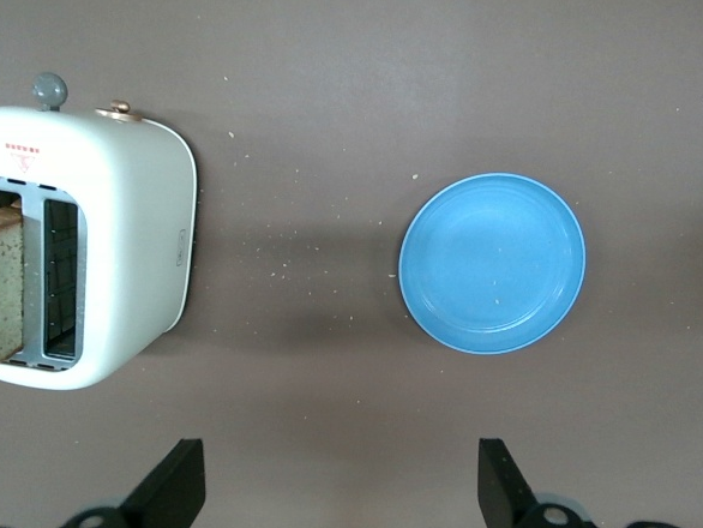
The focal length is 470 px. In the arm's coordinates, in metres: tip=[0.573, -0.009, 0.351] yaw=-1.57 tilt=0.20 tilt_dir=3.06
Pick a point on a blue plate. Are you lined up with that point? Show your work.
Blue plate: at (492, 268)
Going straight down, the gripper lands at: (367, 237)
Gap right in the picture ≈ 0.136 m
Gap up in the picture ≈ -0.036 m
Picture right, in the arm's axes = (cos(yaw), sin(yaw)) = (cos(-1.57), sin(-1.57)) = (0.001, -1.000)
Picture up, in the arm's axes = (-sin(yaw), cos(yaw)) = (1.000, 0.001)
Move = gap right × picture right + gap up × picture up = 0.136 × (0.001, -1.000) + (-0.036) × (1.000, 0.001) = (-0.036, -0.136) m
New position = tip + move = (0.573, -0.009) + (-0.036, -0.136) = (0.537, -0.145) m
Length of the move = √((-0.036)² + (-0.136)²) = 0.141 m
Lined up (within 0.02 m)? 0.141 ≥ 0.02, so no
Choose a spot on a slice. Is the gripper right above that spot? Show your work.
Slice: at (4, 240)
Going straight down, the gripper lands at: (367, 237)
Gap right in the picture ≈ -0.255 m
Gap up in the picture ≈ 0.040 m
Picture right, in the arm's axes = (cos(yaw), sin(yaw)) = (cos(-1.57), sin(-1.57)) = (0.001, -1.000)
Picture up, in the arm's axes = (-sin(yaw), cos(yaw)) = (1.000, 0.001)
Move = gap right × picture right + gap up × picture up = -0.255 × (0.001, -1.000) + 0.040 × (1.000, 0.001) = (0.040, 0.255) m
New position = tip + move = (0.573, -0.009) + (0.040, 0.255) = (0.613, 0.246) m
Length of the move = √(0.040² + 0.255²) = 0.258 m
Lined up (within 0.02 m)? 0.258 ≥ 0.02, so no
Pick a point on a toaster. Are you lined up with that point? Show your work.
Toaster: at (102, 180)
Going straight down, the gripper lands at: (367, 237)
Gap right in the picture ≈ -0.188 m
Gap up in the picture ≈ 0.079 m
Picture right, in the arm's axes = (cos(yaw), sin(yaw)) = (cos(-1.57), sin(-1.57)) = (0.001, -1.000)
Picture up, in the arm's axes = (-sin(yaw), cos(yaw)) = (1.000, 0.001)
Move = gap right × picture right + gap up × picture up = -0.188 × (0.001, -1.000) + 0.079 × (1.000, 0.001) = (0.079, 0.188) m
New position = tip + move = (0.573, -0.009) + (0.079, 0.188) = (0.652, 0.179) m
Length of the move = √(0.079² + 0.188²) = 0.204 m
Lined up (within 0.02 m)? 0.204 ≥ 0.02, so no
